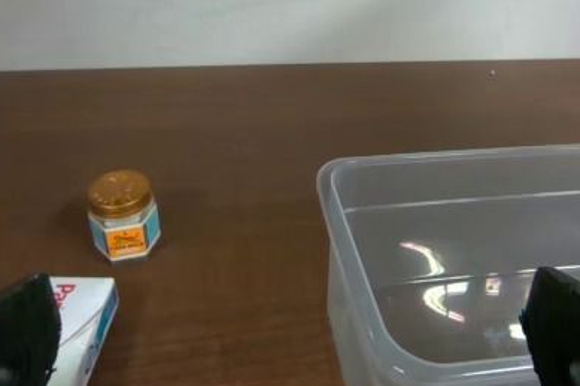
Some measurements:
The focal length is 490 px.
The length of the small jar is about 6 centimetres.
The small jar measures 4 centimetres across.
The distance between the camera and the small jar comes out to 30 centimetres.
